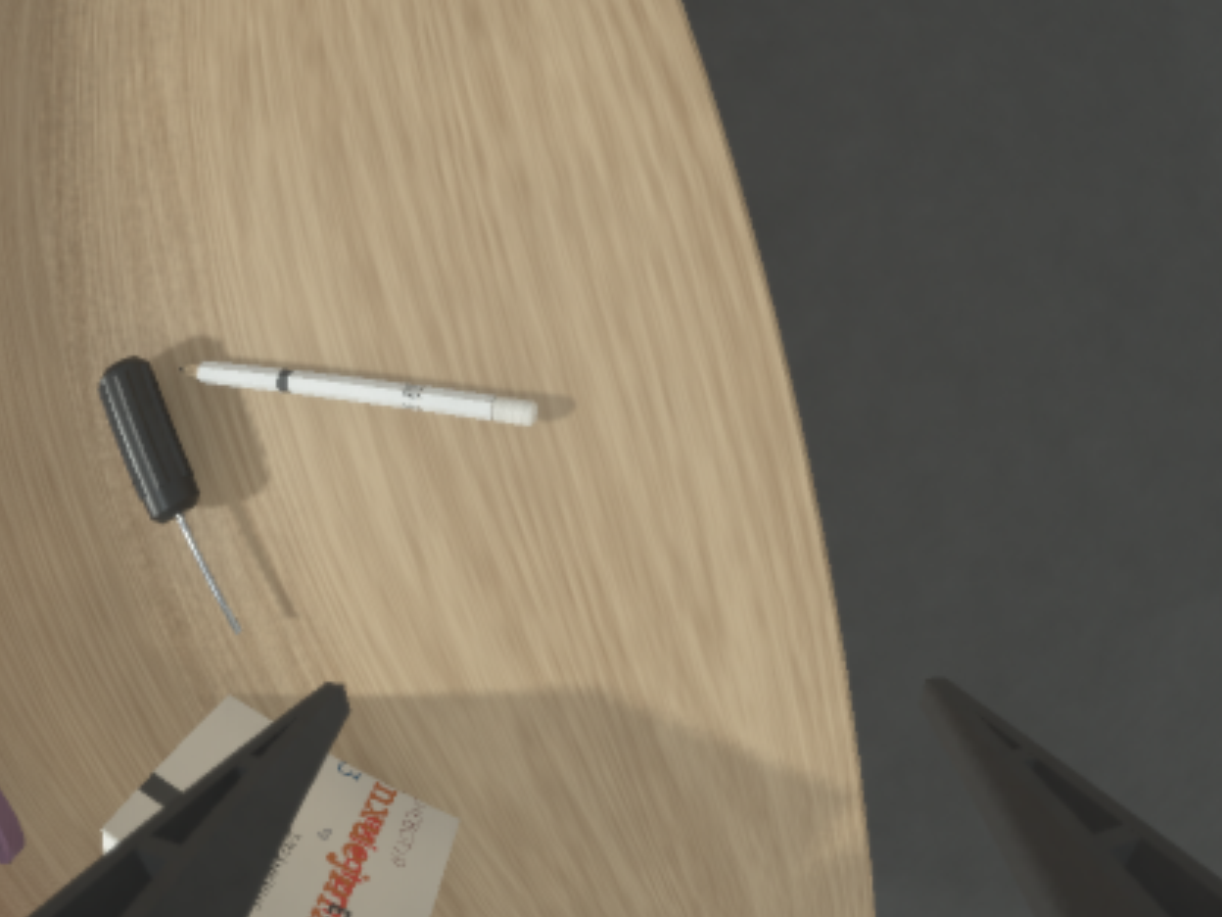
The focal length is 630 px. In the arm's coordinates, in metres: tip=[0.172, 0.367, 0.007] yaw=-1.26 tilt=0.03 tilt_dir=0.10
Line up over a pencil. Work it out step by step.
Pencil: at (368, 392)
Where the gripper would land: (632, 555)
Error right in the picture ≈ -0.076 m
Error up in the picture ≈ 0.052 m
Picture right, in the arm's axes = (cos(yaw), sin(yaw)) = (cos(-1.26), sin(-1.26)) = (0.306, -0.952)
Picture up, in the arm's axes = (-sin(yaw), cos(yaw)) = (0.952, 0.306)
Move = error right * picture right + error up * picture up = -0.076 * (0.306, -0.952) + 0.052 * (0.952, 0.306) = (0.026, 0.088) m
Target = tip + move = (0.172, 0.367) + (0.026, 0.088) = (0.198, 0.455) m
Distance to move = sqrt(0.026^2 + 0.088^2) = 0.092 m
Already lined up (within 0.02 m)? 0.092 >= 0.02, so no
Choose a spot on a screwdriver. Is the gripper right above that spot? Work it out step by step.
Screwdriver: at (154, 454)
Where the gripper would land: (632, 555)
Error right in the picture ≈ -0.152 m
Error up in the picture ≈ 0.038 m
Picture right, in the arm's axes = (cos(yaw), sin(yaw)) = (cos(-1.26), sin(-1.26)) = (0.306, -0.952)
Picture up, in the arm's axes = (-sin(yaw), cos(yaw)) = (0.952, 0.306)
Move = error right * picture right + error up * picture up = -0.152 * (0.306, -0.952) + 0.038 * (0.952, 0.306) = (-0.010, 0.156) m
Target = tip + move = (0.172, 0.367) + (-0.010, 0.156) = (0.162, 0.523) m
Distance to move = sqrt((-0.010)^2 + 0.156^2) = 0.156 m
Lined up (within 0.02 m)? 0.156 >= 0.02, so no
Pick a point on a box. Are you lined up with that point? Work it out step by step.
Box: at (321, 886)
Where the gripper would land: (632, 555)
Error right in the picture ≈ -0.097 m
Error up in the picture ≈ -0.090 m
Picture right, in the arm's axes = (cos(yaw), sin(yaw)) = (cos(-1.26), sin(-1.26)) = (0.306, -0.952)
Picture up, in the arm's axes = (-sin(yaw), cos(yaw)) = (0.952, 0.306)
Move = error right * picture right + error up * picture up = -0.097 * (0.306, -0.952) + (-0.090) * (0.952, 0.306) = (-0.115, 0.065) m
Target = tip + move = (0.172, 0.367) + (-0.115, 0.065) = (0.057, 0.432) m
Distance to move = sqrt((-0.115)^2 + 0.065^2) = 0.132 m
Lined up (within 0.02 m)? 0.132 >= 0.02, so no
